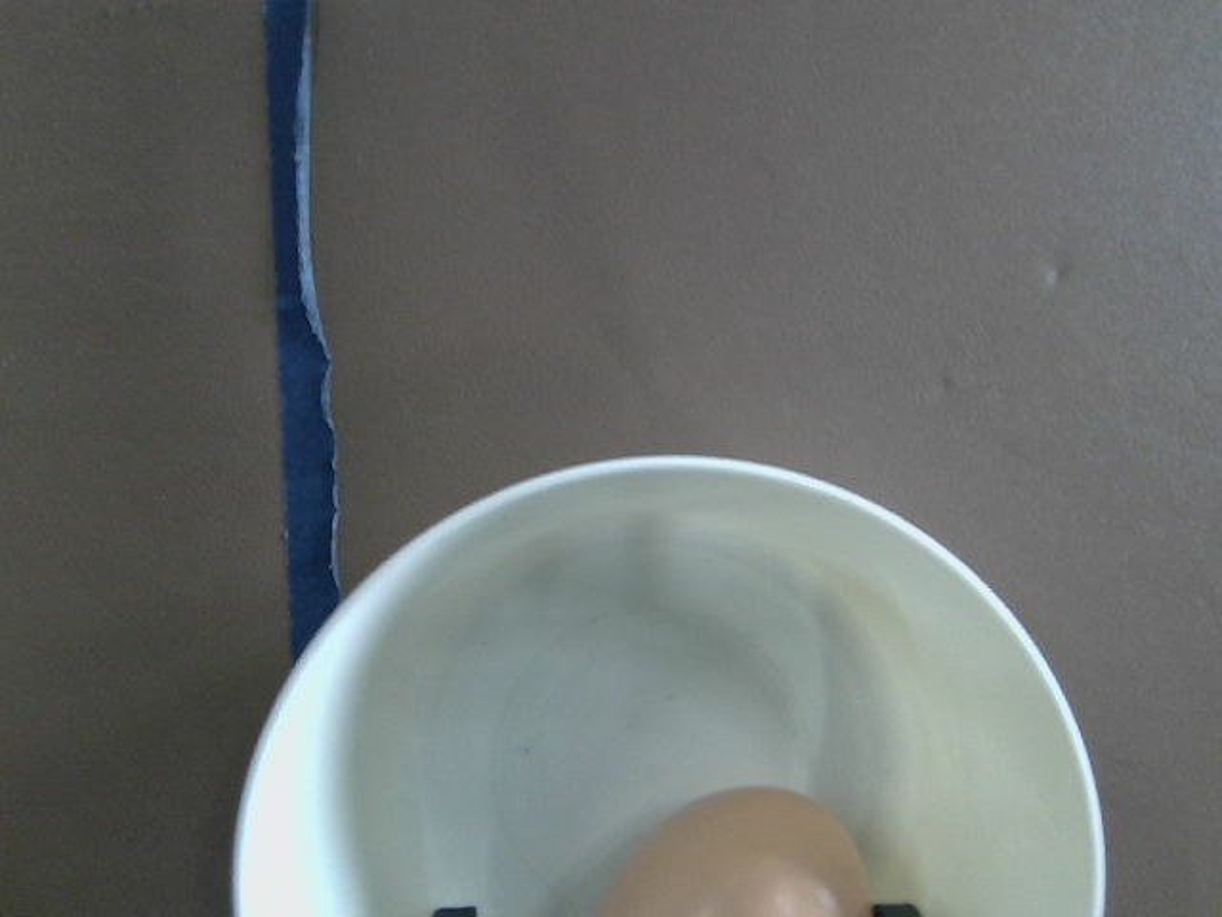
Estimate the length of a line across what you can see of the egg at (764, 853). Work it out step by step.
Physical size ≈ 4.0 cm
Opposite edges: (636, 853), (858, 853)
Size in the image = 858 - 636 = 222 px
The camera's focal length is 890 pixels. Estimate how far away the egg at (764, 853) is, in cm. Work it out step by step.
Distance from the camera = focal length * physical size / size in the image = 890 * 4.0 / 222 = 16.0 cm
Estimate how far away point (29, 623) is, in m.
0.165
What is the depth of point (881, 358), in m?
0.167
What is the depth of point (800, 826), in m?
0.158
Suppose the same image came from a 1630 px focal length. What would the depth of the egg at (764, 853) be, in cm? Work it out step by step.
Distance from the camera = focal length * physical size / size in the image = 1630 * 4.0 / 222 = 29.4 cm
